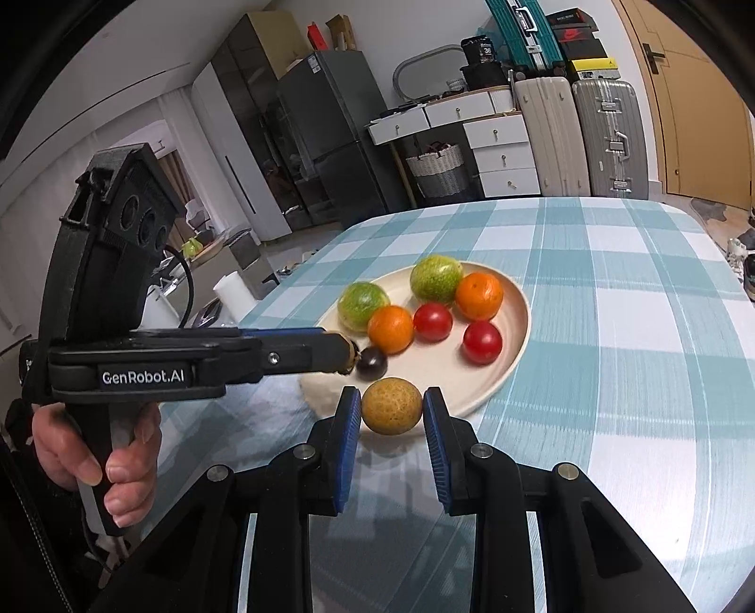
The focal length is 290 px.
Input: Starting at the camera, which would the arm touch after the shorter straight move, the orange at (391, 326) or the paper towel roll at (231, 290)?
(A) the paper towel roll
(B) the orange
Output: B
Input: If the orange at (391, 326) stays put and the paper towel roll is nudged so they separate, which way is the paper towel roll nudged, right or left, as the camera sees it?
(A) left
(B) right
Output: A
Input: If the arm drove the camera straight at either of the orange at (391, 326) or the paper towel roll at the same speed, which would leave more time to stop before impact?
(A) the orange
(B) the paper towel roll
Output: B
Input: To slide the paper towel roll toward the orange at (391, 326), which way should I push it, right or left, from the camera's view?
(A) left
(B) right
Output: B
